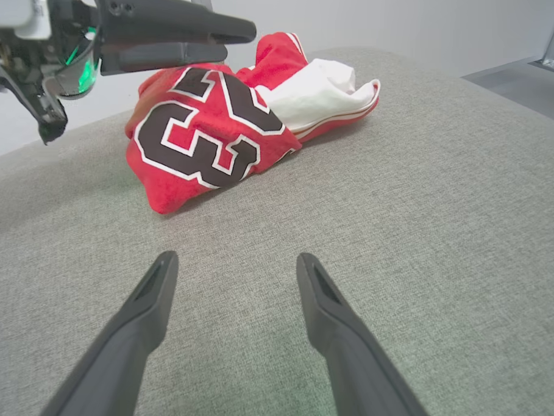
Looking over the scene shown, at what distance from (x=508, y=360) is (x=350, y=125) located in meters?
0.189

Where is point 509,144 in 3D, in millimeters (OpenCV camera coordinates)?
(166, -45, 235)

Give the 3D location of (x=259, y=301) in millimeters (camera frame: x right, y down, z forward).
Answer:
(-10, 50, 160)

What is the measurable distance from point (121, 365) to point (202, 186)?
14.5 cm

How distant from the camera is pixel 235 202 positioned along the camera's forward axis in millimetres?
209

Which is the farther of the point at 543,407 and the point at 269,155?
the point at 269,155

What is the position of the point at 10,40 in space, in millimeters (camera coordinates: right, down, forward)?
(-111, -71, 107)

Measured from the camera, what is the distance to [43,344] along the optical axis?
146 mm

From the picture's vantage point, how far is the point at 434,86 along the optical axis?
303 mm

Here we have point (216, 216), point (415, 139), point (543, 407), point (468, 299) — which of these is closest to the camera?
point (543, 407)

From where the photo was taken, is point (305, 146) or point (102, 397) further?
point (305, 146)

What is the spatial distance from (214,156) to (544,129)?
0.246 metres

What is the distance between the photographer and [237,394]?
5.19 inches

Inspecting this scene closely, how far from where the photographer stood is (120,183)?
0.766 ft

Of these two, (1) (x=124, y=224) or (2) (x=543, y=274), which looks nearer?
(2) (x=543, y=274)

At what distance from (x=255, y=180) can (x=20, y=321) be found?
0.176m

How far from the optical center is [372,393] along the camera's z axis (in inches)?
2.57

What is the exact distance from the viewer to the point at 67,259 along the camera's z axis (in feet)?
0.599

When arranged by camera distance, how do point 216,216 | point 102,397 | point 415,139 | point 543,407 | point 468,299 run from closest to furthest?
1. point 102,397
2. point 543,407
3. point 468,299
4. point 216,216
5. point 415,139

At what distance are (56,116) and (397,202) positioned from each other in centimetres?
20.6

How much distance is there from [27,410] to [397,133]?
29.7 cm

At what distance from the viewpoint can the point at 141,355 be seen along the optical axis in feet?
0.233

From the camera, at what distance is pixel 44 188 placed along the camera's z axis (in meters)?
0.240
